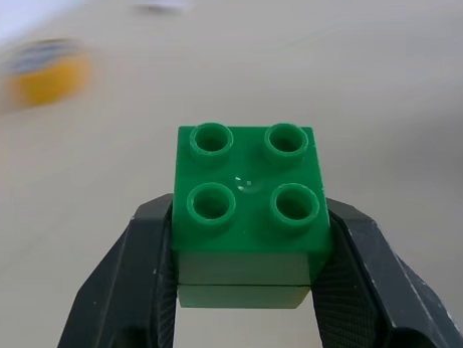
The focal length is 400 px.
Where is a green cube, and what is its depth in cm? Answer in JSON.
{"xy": [251, 216], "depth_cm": 8.0}
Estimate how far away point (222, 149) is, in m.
0.085
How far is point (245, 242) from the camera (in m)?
0.077
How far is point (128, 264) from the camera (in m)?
0.067
